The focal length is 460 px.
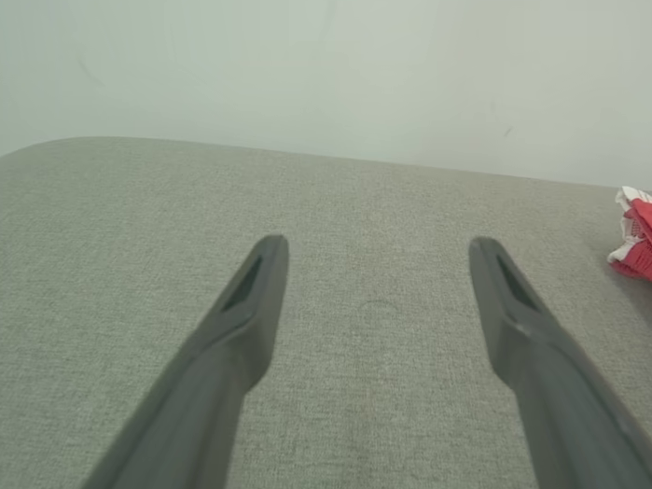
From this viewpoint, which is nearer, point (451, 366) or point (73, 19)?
point (451, 366)

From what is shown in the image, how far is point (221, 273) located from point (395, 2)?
1.462 ft

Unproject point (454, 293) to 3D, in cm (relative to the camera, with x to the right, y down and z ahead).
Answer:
(8.3, 3.1, 28.6)

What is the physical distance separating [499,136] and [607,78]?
0.16 m

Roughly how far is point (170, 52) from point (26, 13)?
0.601 feet

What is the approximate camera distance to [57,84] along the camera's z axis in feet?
2.07

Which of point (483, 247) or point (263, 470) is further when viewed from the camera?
point (263, 470)

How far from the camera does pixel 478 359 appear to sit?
0.24 m

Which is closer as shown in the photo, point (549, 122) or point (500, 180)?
point (500, 180)

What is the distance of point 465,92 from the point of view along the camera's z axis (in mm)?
609

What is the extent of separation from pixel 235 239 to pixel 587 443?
0.933 feet

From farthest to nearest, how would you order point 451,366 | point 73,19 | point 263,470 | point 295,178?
point 73,19, point 295,178, point 451,366, point 263,470

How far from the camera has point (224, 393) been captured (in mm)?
74

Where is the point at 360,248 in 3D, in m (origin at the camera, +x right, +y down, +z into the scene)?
(0.025, 0.002, 0.322)

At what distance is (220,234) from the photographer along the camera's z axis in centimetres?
32.8

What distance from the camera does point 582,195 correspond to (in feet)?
1.44

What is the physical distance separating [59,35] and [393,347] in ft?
2.02

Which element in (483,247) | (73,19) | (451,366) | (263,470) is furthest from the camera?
(73,19)

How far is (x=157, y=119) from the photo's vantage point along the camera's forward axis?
2.136 feet

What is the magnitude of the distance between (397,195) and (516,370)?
0.33m

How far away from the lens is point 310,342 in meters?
0.25

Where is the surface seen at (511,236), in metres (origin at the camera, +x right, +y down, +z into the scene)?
(0.148, -0.007, 0.349)

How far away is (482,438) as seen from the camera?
0.21m
